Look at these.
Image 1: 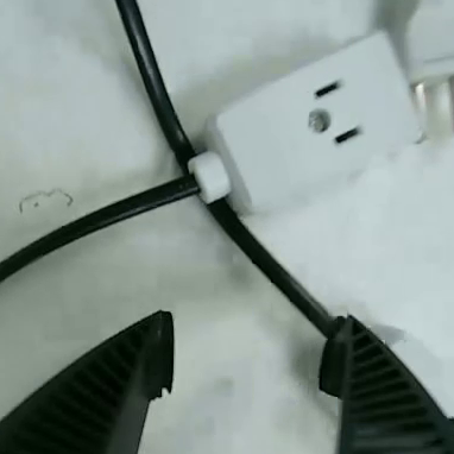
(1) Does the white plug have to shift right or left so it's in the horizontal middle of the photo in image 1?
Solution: left
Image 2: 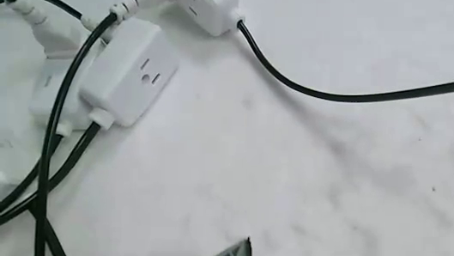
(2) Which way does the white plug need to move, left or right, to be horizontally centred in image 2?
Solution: right
